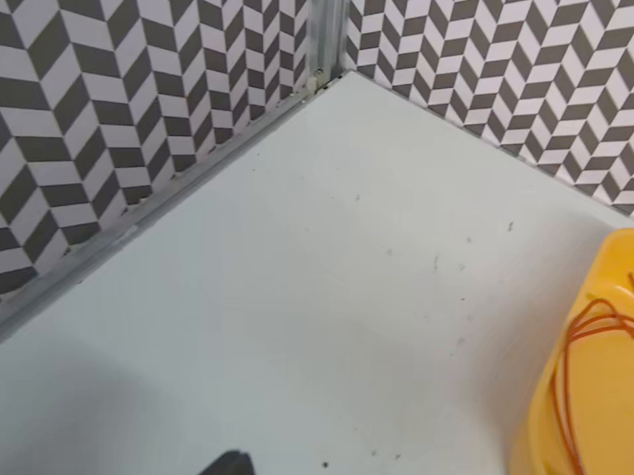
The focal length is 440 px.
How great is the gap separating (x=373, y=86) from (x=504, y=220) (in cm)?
24.6

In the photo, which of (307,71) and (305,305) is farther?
(307,71)

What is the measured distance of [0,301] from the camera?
0.389 m

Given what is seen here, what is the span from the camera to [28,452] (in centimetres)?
31.4

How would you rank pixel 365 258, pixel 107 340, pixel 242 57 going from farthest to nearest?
1. pixel 242 57
2. pixel 365 258
3. pixel 107 340

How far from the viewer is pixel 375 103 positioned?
55.0cm

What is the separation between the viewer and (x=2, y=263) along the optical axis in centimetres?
38.0

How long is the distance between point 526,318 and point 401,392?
0.136 m

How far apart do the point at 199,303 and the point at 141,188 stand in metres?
0.130

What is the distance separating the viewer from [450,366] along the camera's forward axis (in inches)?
13.37

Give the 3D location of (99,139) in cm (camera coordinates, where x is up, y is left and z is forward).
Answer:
(6.8, 14.9, 39.2)

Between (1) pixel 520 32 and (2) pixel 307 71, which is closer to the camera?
(1) pixel 520 32

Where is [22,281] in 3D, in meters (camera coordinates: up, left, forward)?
(-0.028, 0.194, 0.396)

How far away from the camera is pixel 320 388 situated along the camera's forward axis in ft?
1.078

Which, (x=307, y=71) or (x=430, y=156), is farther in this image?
(x=307, y=71)

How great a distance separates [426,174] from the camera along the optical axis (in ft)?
1.569

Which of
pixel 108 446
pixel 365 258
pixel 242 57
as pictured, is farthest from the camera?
pixel 242 57

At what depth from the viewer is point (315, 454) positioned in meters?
0.302

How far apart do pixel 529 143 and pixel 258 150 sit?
30.6 centimetres

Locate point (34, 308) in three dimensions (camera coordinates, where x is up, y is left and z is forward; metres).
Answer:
(-0.045, 0.184, 0.388)

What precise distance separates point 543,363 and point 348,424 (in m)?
0.168

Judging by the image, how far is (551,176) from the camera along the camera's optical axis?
1.578 feet

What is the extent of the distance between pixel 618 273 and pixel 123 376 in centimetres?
40.6
